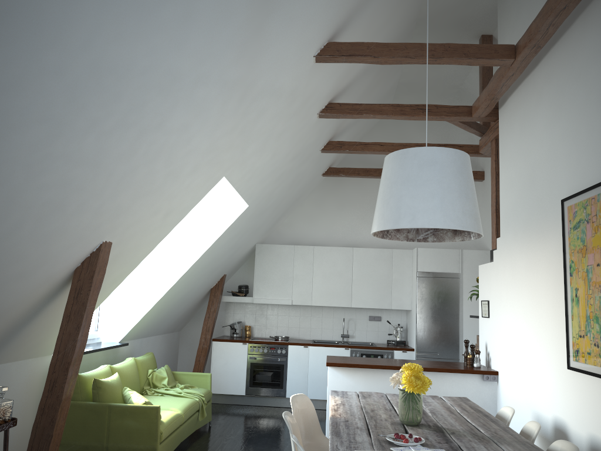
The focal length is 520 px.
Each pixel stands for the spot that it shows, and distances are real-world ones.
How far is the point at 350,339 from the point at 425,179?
18.1ft

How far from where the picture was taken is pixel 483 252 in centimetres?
756

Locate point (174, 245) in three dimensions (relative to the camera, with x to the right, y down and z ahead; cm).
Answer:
(-147, 23, 607)

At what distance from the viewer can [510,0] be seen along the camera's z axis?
16.8 feet

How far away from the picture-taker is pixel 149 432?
422 centimetres

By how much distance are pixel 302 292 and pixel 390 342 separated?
154 centimetres

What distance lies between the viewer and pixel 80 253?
3532 mm

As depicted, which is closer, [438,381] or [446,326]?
[438,381]

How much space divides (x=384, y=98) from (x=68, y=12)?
6.25 m

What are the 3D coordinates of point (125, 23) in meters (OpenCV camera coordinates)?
(-0.76, -0.87, 2.26)

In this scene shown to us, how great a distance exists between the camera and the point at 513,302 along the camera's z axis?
4.74m

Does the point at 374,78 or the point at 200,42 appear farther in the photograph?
the point at 374,78

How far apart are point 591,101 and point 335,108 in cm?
266

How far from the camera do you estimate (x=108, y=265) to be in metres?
4.08

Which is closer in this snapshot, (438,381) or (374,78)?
(438,381)

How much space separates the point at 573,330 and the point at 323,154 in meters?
4.38

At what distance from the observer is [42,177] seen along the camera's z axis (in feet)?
8.48

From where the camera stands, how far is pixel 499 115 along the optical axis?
5.35 meters

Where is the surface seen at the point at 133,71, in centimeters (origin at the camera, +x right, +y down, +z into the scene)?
(-82, -75, 255)

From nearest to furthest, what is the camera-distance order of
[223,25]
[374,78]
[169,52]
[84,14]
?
[84,14], [169,52], [223,25], [374,78]

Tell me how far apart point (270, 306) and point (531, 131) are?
507 centimetres

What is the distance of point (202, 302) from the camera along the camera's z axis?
8.09 meters

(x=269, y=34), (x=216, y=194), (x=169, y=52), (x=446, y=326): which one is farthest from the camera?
(x=446, y=326)
